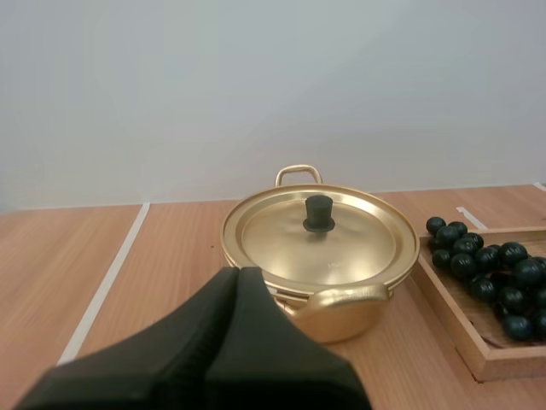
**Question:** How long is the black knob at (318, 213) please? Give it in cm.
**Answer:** About 3.2 cm.

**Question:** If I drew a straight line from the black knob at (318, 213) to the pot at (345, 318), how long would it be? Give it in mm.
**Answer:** Best guess: 84 mm.

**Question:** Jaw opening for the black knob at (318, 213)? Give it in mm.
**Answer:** It measures about 21 mm.

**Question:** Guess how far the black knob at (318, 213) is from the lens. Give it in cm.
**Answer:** I'd say 27.7 cm.

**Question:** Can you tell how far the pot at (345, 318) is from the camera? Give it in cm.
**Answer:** Its depth is about 24.6 cm.

